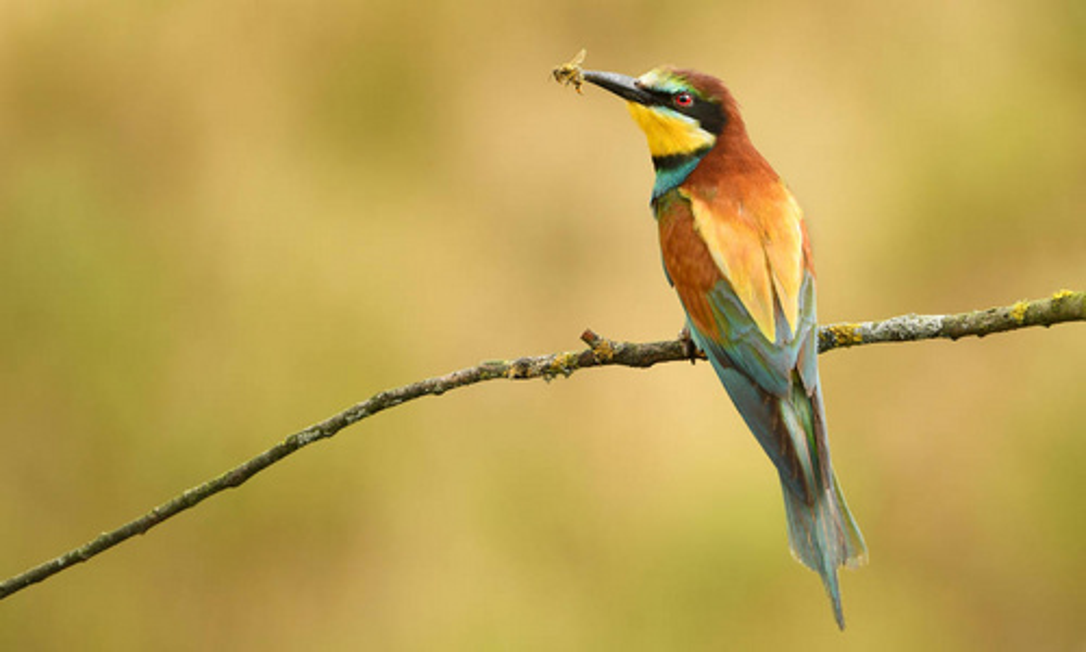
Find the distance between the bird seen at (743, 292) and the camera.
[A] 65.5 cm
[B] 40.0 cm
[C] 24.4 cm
A
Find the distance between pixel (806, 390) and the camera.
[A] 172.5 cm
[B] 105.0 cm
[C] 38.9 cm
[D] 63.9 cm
D
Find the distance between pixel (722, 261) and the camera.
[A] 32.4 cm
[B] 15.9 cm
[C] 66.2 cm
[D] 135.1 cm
C
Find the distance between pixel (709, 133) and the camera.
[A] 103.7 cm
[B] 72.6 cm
B
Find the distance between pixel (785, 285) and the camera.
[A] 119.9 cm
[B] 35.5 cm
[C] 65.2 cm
C
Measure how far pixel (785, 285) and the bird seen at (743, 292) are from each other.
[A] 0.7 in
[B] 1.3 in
A
